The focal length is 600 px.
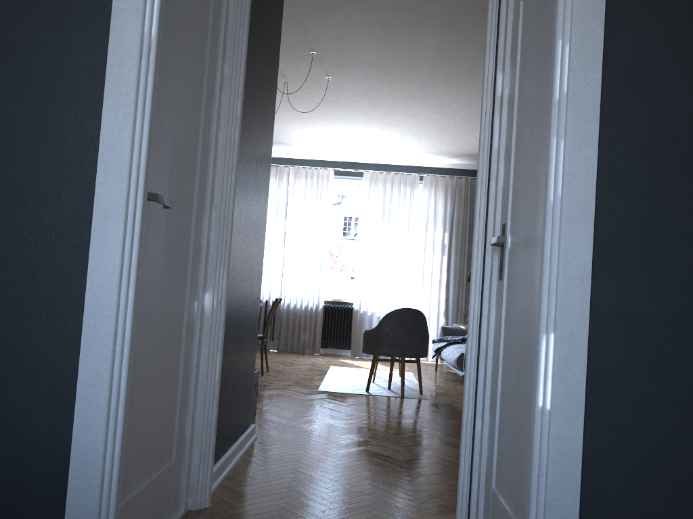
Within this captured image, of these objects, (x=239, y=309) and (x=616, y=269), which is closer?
(x=616, y=269)

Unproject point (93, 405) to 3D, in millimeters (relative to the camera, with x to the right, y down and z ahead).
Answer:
(-593, 319, 1403)

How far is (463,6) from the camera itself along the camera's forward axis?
4289 millimetres

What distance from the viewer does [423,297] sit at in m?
8.83

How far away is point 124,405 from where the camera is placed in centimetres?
143

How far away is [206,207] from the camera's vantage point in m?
2.31

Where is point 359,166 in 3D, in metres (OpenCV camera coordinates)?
(0.19, -1.57, 9.18)

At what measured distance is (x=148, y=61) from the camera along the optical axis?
57.6 inches

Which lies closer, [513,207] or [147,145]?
[147,145]

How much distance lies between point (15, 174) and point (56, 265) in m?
0.25

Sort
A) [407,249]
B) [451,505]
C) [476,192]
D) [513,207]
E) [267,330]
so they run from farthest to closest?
[407,249], [267,330], [451,505], [476,192], [513,207]

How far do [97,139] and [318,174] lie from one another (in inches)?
299

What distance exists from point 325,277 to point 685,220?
7.64m

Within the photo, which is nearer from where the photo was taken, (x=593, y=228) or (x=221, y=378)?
(x=593, y=228)

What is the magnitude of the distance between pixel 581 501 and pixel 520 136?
123cm

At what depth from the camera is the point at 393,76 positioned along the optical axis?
225 inches

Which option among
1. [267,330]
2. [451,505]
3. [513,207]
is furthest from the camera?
[267,330]

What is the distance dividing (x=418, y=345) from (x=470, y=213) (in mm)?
3891

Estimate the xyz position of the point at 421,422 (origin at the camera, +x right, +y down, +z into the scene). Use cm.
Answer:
(55, 111, 435)

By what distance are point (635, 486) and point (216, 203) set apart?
172 centimetres

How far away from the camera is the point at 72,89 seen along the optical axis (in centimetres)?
147

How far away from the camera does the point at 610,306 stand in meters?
1.40

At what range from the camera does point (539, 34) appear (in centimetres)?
192
